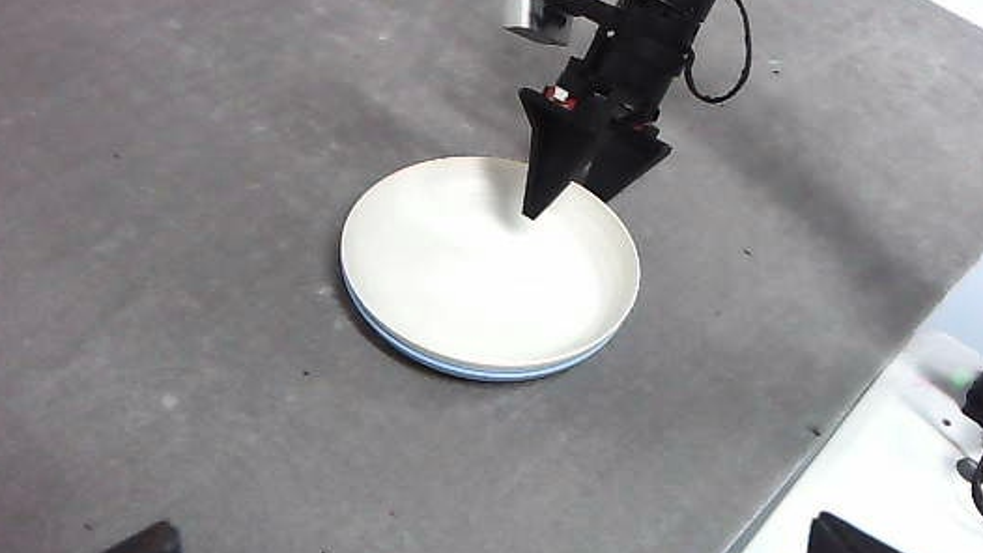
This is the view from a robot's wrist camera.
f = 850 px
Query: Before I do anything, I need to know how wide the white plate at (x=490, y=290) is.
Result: 20.4 centimeters.
